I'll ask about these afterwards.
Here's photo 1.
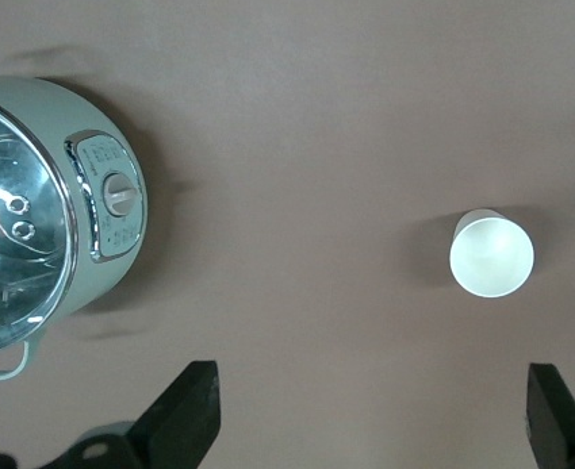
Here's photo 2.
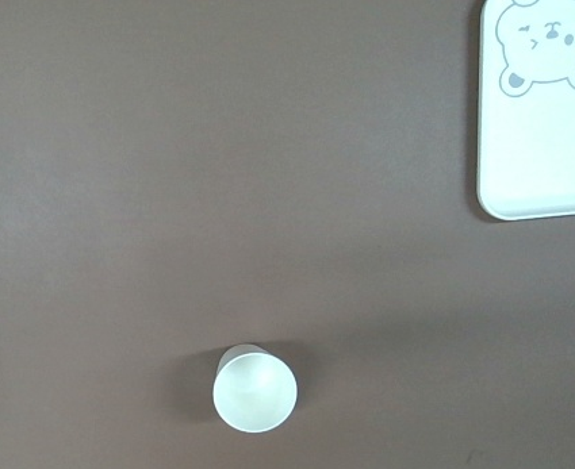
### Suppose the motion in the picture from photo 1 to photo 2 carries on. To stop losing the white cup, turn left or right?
Left.

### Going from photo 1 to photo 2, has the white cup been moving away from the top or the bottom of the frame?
The top.

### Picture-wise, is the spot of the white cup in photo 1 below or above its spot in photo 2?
Above.

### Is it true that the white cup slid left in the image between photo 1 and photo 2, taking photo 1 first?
Yes.

